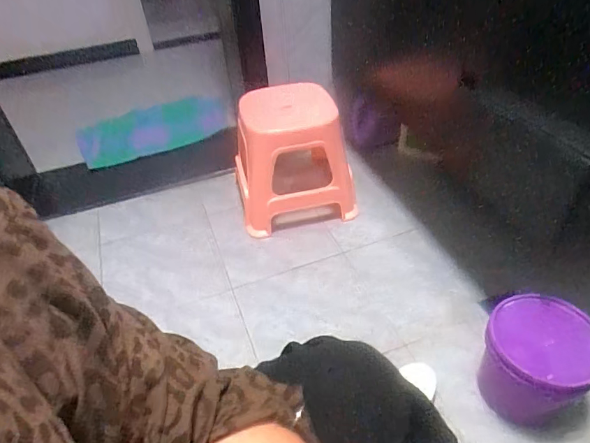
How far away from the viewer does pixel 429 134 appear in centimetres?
120.9

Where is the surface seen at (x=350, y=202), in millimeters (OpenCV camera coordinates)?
(154, -51, 1170)

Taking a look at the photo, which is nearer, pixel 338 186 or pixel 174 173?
pixel 338 186

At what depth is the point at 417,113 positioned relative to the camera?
1160 millimetres

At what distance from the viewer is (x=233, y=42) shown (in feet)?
4.563

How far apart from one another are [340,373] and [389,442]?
3.53 inches

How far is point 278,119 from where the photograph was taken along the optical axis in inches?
46.56

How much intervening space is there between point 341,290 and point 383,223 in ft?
0.868

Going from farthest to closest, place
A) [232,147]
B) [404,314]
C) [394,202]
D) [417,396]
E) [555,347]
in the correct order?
[232,147] → [394,202] → [404,314] → [555,347] → [417,396]

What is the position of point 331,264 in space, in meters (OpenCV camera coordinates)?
(0.092, 0.108, 1.081)

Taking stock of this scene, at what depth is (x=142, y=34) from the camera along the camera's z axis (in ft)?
7.002

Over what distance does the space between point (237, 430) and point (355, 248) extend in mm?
886

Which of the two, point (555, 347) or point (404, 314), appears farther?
point (404, 314)

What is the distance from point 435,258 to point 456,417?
417 mm

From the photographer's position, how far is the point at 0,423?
0.536 ft

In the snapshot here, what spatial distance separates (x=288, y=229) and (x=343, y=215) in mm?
162

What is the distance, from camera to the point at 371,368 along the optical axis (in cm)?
41.2

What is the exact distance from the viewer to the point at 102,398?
235 mm

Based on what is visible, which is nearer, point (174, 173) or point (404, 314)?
point (404, 314)

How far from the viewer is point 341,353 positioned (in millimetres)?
411

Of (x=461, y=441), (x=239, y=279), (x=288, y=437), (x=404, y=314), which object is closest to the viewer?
(x=288, y=437)

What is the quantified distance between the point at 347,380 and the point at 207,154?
118.5 centimetres

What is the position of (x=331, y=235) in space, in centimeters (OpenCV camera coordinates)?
(9.6, 3.7, 111.8)
